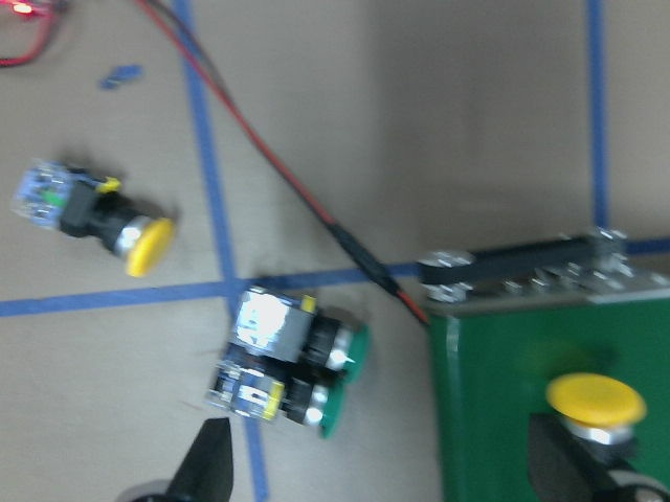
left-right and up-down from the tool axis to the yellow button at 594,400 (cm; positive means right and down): [+11, +2]
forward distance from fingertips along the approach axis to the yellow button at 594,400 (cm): 7
